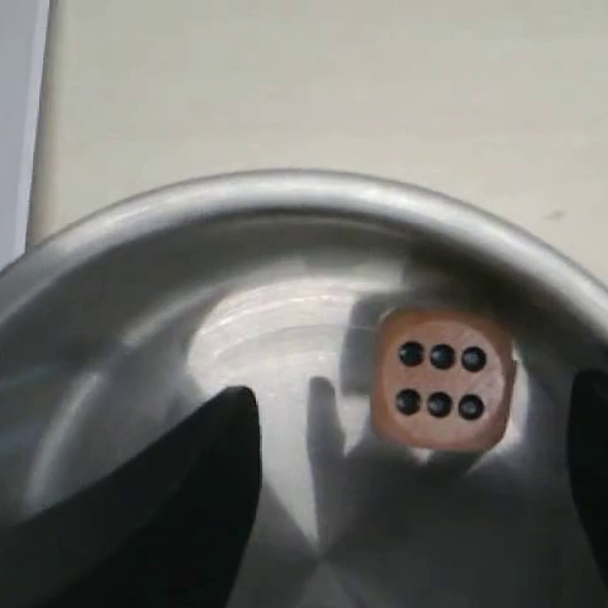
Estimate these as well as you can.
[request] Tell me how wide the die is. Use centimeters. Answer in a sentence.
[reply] From the image, the width of the die is estimated at 2.8 cm.
